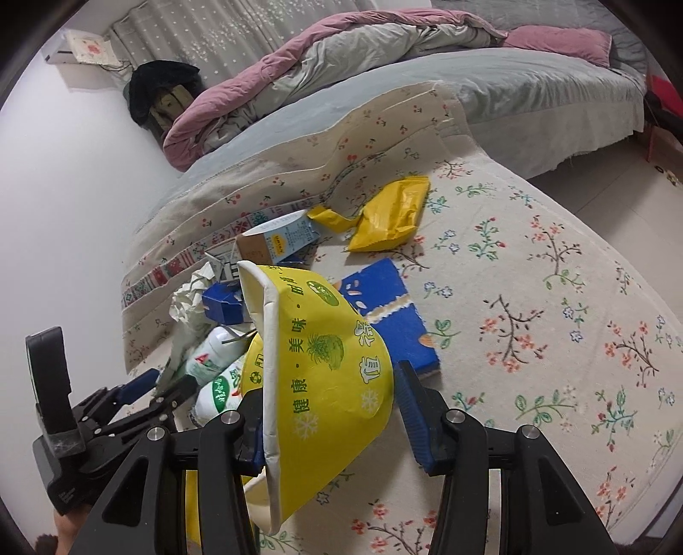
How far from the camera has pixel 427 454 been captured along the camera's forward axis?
0.063 m

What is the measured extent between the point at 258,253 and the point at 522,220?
236 mm

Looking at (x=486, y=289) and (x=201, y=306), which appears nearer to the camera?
(x=486, y=289)

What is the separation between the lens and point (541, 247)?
172 mm

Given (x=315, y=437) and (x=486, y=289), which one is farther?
(x=486, y=289)

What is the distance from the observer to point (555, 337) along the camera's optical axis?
0.133 m

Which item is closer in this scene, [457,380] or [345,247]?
[457,380]

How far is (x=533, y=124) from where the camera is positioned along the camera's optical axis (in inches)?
11.44

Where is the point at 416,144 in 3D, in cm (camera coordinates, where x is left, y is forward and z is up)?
(-9.3, 28.1, 19.7)

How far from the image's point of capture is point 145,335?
30.0cm

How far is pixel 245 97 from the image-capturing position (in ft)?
2.305

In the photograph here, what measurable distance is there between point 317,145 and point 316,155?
0.037 ft

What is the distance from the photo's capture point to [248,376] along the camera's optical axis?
127mm

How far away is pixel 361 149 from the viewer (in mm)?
269

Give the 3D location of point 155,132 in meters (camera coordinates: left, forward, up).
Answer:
(1.712, 1.572, 1.533)

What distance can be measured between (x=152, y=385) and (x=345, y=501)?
0.694 feet

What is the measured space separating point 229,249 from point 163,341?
22.7 cm

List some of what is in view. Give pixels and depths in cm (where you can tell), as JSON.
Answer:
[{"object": "yellow packet", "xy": [393, 214], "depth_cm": 24.1}, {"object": "white wall", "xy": [64, 171]}, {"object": "yellow paper bowl", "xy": [325, 363], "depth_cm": 9.3}]
